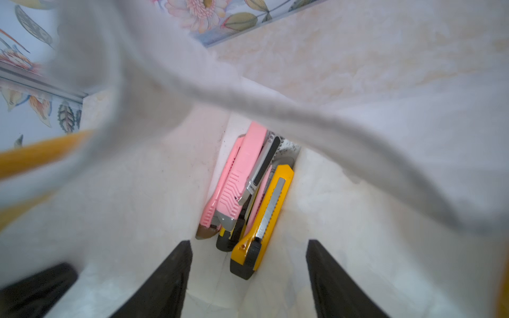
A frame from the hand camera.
What's the remaining forward stroke to the pink knife at 236,179? No need to be exact. 145 millimetres
Does the pink knife at 236,179 lie left or right of the jaws? Left
